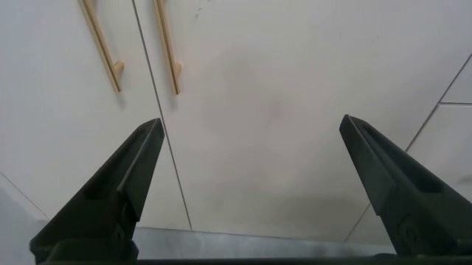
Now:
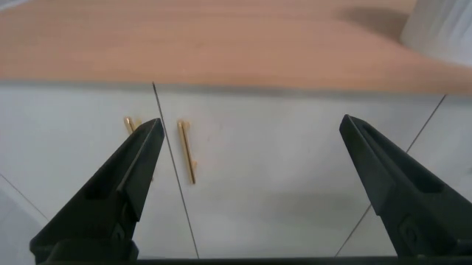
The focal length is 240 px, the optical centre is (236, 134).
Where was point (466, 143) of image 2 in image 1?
out of view
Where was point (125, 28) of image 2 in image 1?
out of view
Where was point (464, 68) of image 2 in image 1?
out of view
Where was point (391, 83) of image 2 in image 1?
out of view
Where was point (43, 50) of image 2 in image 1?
out of view
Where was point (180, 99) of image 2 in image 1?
out of view
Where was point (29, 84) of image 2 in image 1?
out of view
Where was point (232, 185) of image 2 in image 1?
[231, 108]
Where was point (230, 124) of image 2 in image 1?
out of view
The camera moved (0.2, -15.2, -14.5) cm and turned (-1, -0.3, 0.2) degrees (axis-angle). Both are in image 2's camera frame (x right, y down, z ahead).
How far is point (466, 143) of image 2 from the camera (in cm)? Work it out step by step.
Same point in image 1: out of view, so can't triangulate
Depth by eye ≈ 39.1 cm
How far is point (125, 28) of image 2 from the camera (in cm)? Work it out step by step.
Same point in image 1: out of view, so can't triangulate
Depth by eye ≈ 44.9 cm
